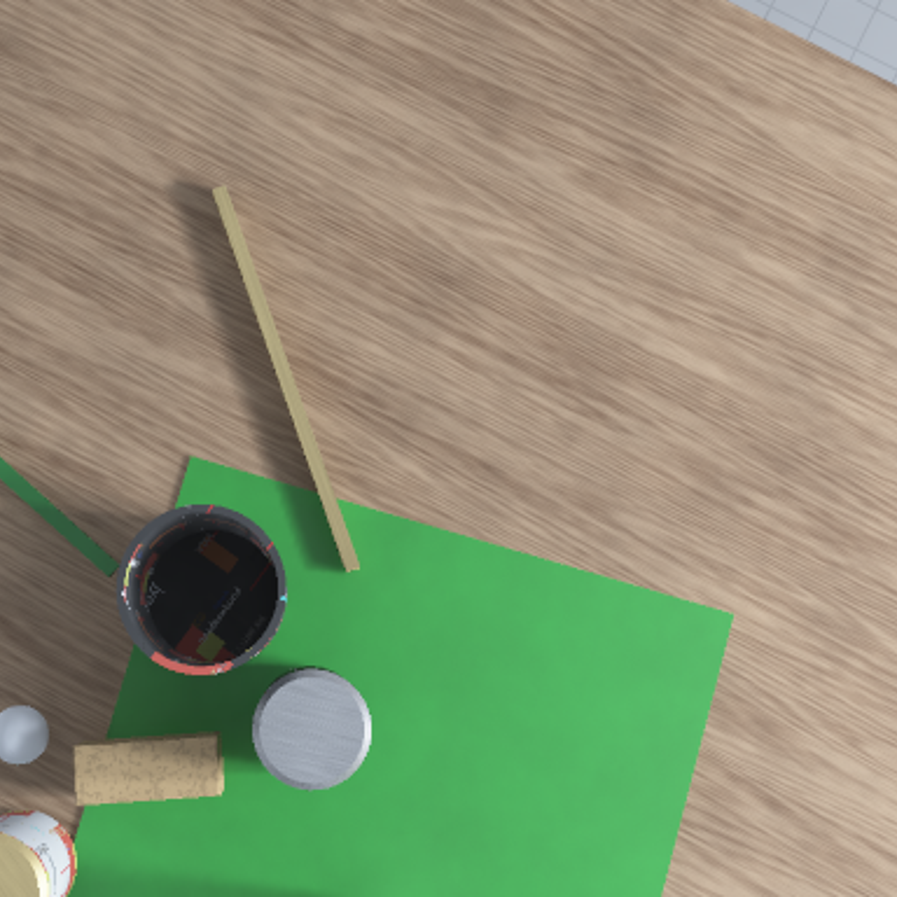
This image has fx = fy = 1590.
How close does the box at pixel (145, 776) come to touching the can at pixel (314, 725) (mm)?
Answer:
23mm
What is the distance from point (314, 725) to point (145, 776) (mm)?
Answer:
125mm
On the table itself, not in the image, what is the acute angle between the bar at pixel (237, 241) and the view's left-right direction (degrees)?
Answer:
70°
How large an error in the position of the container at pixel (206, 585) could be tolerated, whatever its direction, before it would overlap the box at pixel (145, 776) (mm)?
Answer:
38mm
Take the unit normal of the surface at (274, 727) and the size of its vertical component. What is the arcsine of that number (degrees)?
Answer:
90°
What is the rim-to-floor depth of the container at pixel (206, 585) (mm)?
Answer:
130mm
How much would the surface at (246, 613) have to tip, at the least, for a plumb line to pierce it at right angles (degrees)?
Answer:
0°
